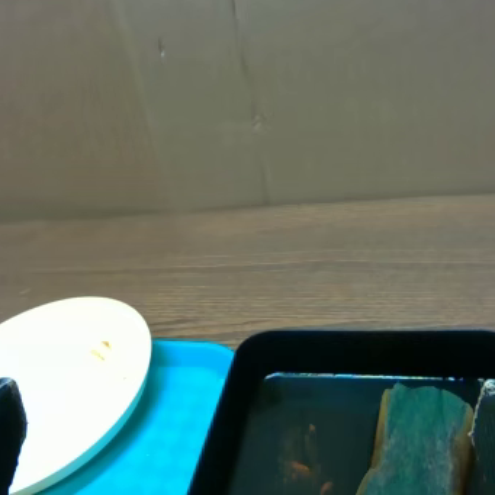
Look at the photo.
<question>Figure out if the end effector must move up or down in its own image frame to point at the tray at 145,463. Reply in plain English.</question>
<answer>Down in the wrist-cam view.</answer>
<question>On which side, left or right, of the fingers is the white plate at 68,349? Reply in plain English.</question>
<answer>My answer: left.</answer>
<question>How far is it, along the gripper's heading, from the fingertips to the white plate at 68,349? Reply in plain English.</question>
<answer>That'd be 25.9 centimetres.</answer>
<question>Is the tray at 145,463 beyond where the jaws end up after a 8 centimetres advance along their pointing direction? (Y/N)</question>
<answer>Y.</answer>
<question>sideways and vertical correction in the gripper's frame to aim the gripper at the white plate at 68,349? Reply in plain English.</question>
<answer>Move 15.8 centimetres left and 19.3 centimetres down.</answer>
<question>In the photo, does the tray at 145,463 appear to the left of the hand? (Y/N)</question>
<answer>Y.</answer>
